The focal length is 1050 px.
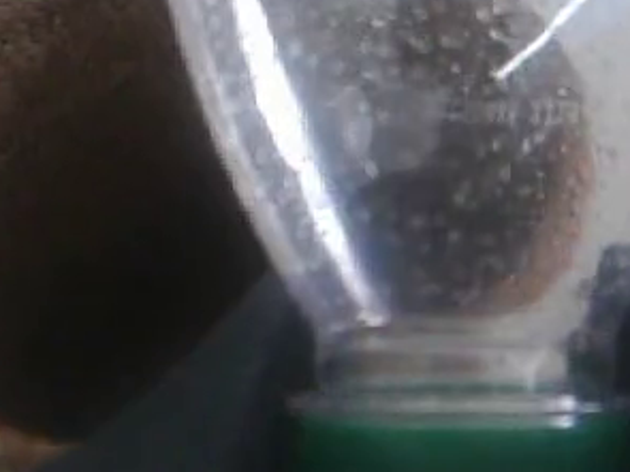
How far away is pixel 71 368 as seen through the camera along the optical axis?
519 mm

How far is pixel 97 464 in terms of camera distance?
8.2 centimetres

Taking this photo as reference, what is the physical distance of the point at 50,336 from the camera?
509mm

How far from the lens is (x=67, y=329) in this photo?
52.1 cm

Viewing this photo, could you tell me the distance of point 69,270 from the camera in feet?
1.686

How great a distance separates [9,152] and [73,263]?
8.0 cm

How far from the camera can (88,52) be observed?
456 millimetres

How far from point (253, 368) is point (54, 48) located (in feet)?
1.231

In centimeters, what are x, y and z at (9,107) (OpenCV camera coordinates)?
(-12.2, -5.3, 44.3)

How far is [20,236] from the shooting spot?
474 millimetres

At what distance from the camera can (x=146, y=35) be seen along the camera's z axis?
0.463 meters

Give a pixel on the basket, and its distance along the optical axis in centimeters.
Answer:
(11,206), 46.4 centimeters

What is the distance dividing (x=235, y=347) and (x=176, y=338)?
18.00 inches

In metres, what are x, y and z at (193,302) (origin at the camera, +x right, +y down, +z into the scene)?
(-0.061, 0.033, 0.560)
